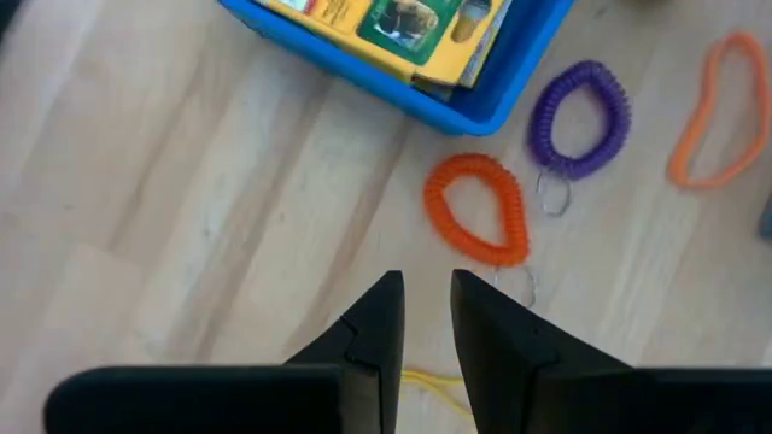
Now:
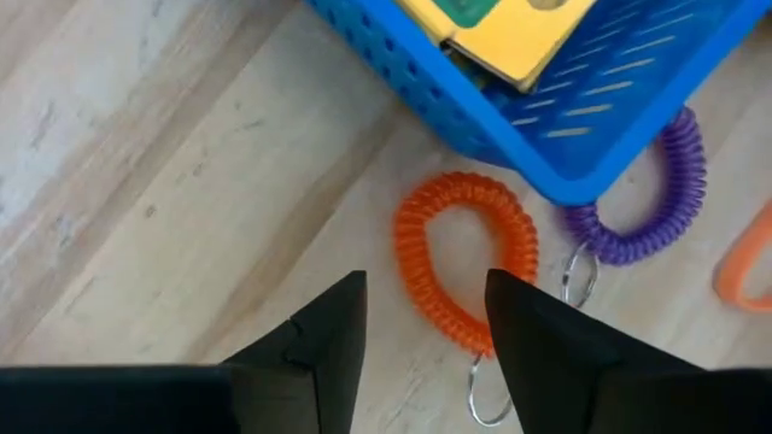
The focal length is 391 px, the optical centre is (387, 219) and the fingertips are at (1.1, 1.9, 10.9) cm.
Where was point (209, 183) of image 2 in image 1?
[309, 192]
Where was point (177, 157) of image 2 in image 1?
[290, 182]
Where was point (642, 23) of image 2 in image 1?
[529, 24]
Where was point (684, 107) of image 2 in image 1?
[594, 62]
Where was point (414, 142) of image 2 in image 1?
[424, 137]
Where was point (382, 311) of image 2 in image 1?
[426, 247]
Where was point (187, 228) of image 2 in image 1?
[303, 222]
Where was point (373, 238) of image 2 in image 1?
[412, 204]
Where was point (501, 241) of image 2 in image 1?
[494, 189]
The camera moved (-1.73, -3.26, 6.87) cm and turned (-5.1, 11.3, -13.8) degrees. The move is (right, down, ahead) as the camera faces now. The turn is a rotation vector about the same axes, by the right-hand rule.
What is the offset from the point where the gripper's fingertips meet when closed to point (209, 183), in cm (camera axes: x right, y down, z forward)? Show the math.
In image 1: (309, 192)
Lens distortion: small
With the camera's turn undone = (309, 192) rotated by (5.1, -11.3, 13.8) degrees = (238, 125)
Shift in y = 125 - 183 = -58 px
Pixels from centre = 125 - 219 = -94 px
Depth = (focal length * move down - pixels from centre * move ahead) / shift = (391 * (-3.26) - (-94) * 6.87) / (-58) = (-1274.66 - (-645.78)) / (-58) = -628.88 / (-58) = 10.8 cm
Right of the camera = (x - centre x) * depth / focal length = (209 - 387) * 10.8 / 391 = -4.9 cm
Down from the camera = (y - centre y) * depth / focal length = (183 - 219) * 10.8 / 391 = -1.0 cm
From the fingertips = (right, down, depth) - fingertips = (-4.9, -1.0, 10.8) - (1.1, 1.9, 10.9) = (-6.0, -2.9, -0.1) cm
Would closing now pinch that exact spot? no
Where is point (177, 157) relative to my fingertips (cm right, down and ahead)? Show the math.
In image 1: (290, 182)
Lens distortion: small
With the camera's turn undone = (290, 182) rotated by (5.1, -11.3, 13.8) degrees = (219, 109)
Shift in y = 109 - 157 = -48 px
Pixels from centre = 109 - 219 = -110 px
Depth = (focal length * move down - pixels from centre * move ahead) / shift = (391 * (-3.26) - (-110) * 6.87) / (-48) = (-1274.66 - (-755.7)) / (-48) = -518.96 / (-48) = 10.8 cm
Right of the camera = (x - centre x) * depth / focal length = (177 - 387) * 10.8 / 391 = -5.8 cm
Down from the camera = (y - centre y) * depth / focal length = (157 - 219) * 10.8 / 391 = -1.7 cm
From the fingertips = (right, down, depth) - fingertips = (-5.8, -1.7, 10.8) - (1.1, 1.9, 10.9) = (-6.9, -3.6, -0.1) cm
Would closing now pinch that exact spot? no
